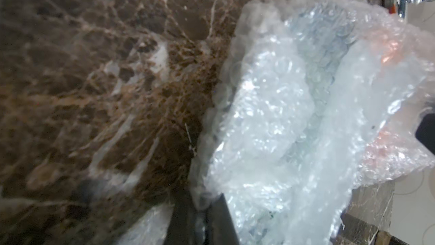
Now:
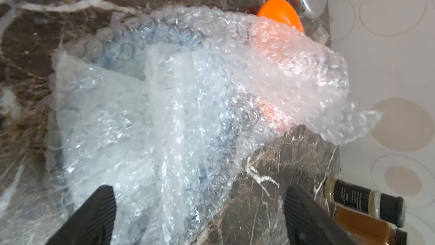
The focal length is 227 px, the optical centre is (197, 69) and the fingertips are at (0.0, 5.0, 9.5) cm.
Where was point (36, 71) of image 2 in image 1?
[189, 33]
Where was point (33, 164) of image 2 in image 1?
[166, 139]
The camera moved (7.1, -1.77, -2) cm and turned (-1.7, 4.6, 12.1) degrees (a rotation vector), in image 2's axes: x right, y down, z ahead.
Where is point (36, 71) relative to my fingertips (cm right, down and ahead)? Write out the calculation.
Same point in image 1: (189, 33)
Lens distortion: small
Corrected for the turn = (189, 33) rotated by (1.7, -4.6, -12.1) degrees = (163, 30)
Parallax in x = 163 - 36 = 127 px
Pixels from centre = 163 - 197 = -34 px
Depth = (focal length * move right - pixels from centre * move ahead) / parallax = (227 * 7.1 - (-34) * (-2)) / 127 = (1611.7 - 68) / 127 = 1543.7 / 127 = 12.2 cm
Right of the camera = (x - centre x) * depth / focal length = (36 - 197) * 12.2 / 227 = -8.7 cm
Down from the camera = (y - centre y) * depth / focal length = (71 - 69) * 12.2 / 227 = 0.1 cm
Offset = (right, down, depth) - fingertips = (-8.7, 0.1, 12.2) - (0.0, 5.0, 9.5) = (-8.7, -4.9, 2.7) cm
Would closing now pinch that exact spot? no
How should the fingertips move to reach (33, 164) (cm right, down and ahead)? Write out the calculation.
Same point in image 1: (166, 139)
Lens distortion: small
Corrected for the turn = (166, 139) rotated by (1.7, -4.6, -12.1) degrees = (163, 139)
Parallax in x = 163 - 33 = 130 px
Pixels from centre = 163 - 197 = -34 px
Depth = (focal length * move right - pixels from centre * move ahead) / parallax = (227 * 7.1 - (-34) * (-2)) / 130 = (1611.7 - 68) / 130 = 1543.7 / 130 = 11.9 cm
Right of the camera ≈ -8.6 cm
Down from the camera ≈ 4.6 cm
Offset = (right, down, depth) - fingertips = (-8.6, 4.6, 11.9) - (0.0, 5.0, 9.5) = (-8.6, -0.4, 2.4) cm
Would closing now pinch that exact spot? no
